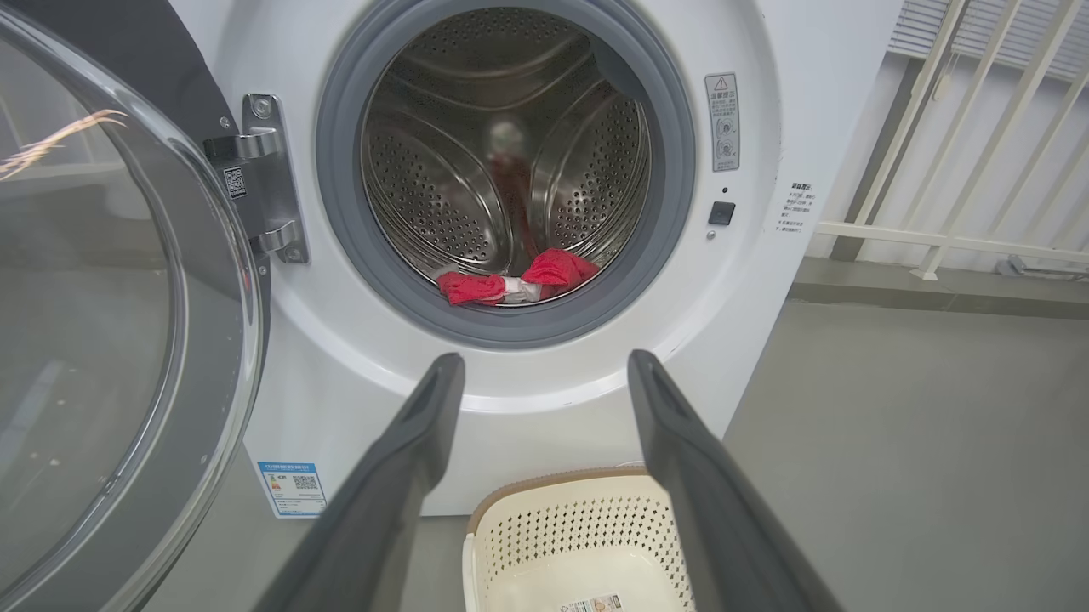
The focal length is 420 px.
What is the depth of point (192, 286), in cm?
24.6
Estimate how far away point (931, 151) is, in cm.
144.1
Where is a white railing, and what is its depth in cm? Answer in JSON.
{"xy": [947, 215], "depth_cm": 152.0}
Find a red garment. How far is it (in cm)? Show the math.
Position in the image: (561, 270)
Edges: (541, 253), (574, 287)
Size in the image = √((574 - 541)² + (287 - 253)²) = 47 px
True size ≈ 5.9 cm
Distance = focal length · true size / size in the image = 420 · 5.9 / 47 = 52.7 cm
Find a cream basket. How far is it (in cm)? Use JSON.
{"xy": [573, 542], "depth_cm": 58.4}
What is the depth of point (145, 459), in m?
0.254
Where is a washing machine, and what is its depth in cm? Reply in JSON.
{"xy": [282, 155], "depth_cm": 34.7}
